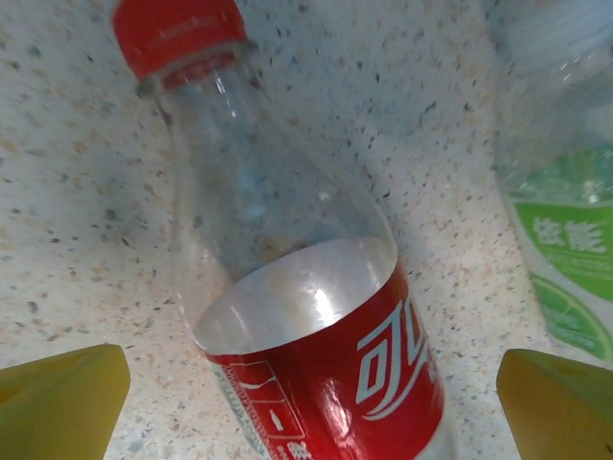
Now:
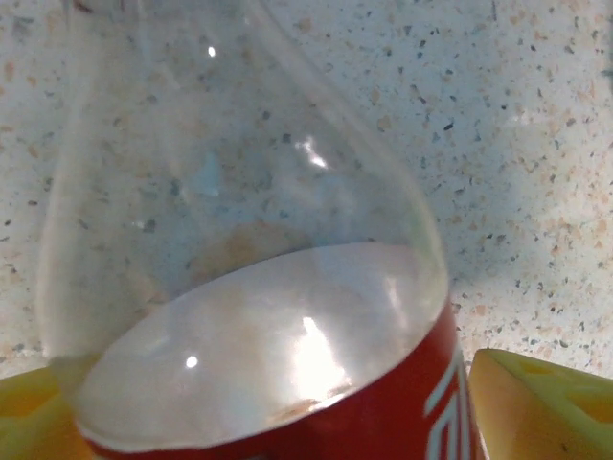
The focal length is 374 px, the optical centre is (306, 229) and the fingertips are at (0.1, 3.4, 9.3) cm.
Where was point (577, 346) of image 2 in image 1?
[469, 357]
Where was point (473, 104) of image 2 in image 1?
[403, 181]
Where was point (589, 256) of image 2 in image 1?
[479, 291]
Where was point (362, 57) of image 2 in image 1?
[331, 145]
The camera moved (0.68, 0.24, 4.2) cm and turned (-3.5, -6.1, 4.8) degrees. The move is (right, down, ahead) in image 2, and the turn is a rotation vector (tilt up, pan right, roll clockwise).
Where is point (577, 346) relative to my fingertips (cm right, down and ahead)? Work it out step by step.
Same point in image 1: (469, 357)
Lens distortion: small
Without the rotation = (469, 357) rotated by (3.5, 6.1, -4.8) degrees = (525, 322)
Disparity in x = 525 - 577 = -52 px
Pixels from centre = 525 - 306 = 219 px
Depth = (focal length · move right - pixels from centre · move ahead) / disparity = (374 · 0.68 - 219 · 4.2) / (-52) = (254.32 - 919.8) / (-52) = -665.48 / (-52) = 12.8 cm
Right of the camera ≈ 9.4 cm
Down from the camera ≈ 4.1 cm
Offset = (right, down, depth) - fingertips = (9.4, 4.1, 12.8) - (0.1, 3.4, 9.3) = (9.3, 0.7, 3.5) cm
Between the fingers? no
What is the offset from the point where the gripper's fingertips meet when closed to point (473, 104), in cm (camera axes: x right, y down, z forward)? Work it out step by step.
Same point in image 1: (403, 181)
Lens distortion: small
Without the rotation = (403, 181) rotated by (3.5, 6.1, -4.8) degrees = (443, 145)
Disparity in y = 145 - 104 = 41 px
Pixels from centre = 145 - 229 = -84 px
Depth = (focal length · move down - pixels from centre · move ahead) / disparity = (374 · 0.24 - (-84) · 4.2) / 41 = (89.76 - (-352.8)) / 41 = 442.56 / 41 = 10.8 cm
Right of the camera = (x - centre x) · depth / focal length = (473 - 306) · 10.8 / 374 = 4.8 cm
Down from the camera = (y - centre y) · depth / focal length = (104 - 229) · 10.8 / 374 = -3.6 cm
Offset = (right, down, depth) - fingertips = (4.8, -3.6, 10.8) - (0.1, 3.4, 9.3) = (4.7, -7.0, 1.5) cm
Between the fingers? no
